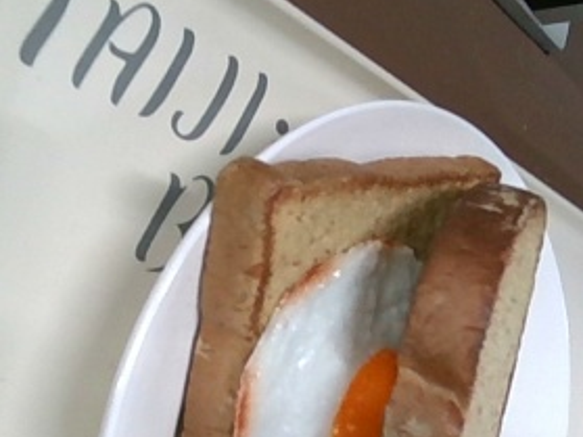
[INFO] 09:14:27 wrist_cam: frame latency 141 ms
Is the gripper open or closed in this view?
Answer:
Can't tell, no gripper is clearly visible
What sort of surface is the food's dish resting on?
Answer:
A cream surface with grey lettering
Check whether the distance from the camera to the spot at 318,410 is below 500 millimeters. True or false?
Answer:
true
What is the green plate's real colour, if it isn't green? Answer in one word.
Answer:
White
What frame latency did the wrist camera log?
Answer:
141 ms
Distance of pixel 324,53 from the lens? Measure in mm. Reply in plain English.
Answer:
Looks like 259 millimeters.
Say which is more distant from the camera: pixel 467,88 or pixel 57,408. Reply in plain English.
Answer:
It would be pixel 467,88.
